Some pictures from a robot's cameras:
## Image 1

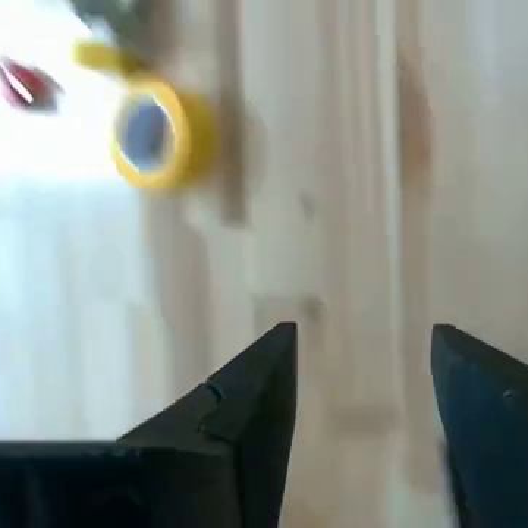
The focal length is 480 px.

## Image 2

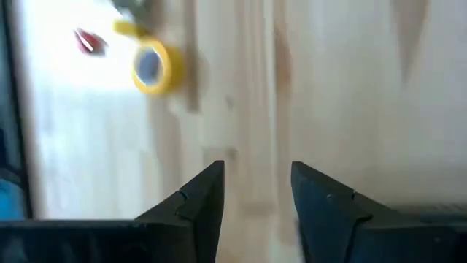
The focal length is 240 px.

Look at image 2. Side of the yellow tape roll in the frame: left.
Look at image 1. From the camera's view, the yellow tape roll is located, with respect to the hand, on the left.
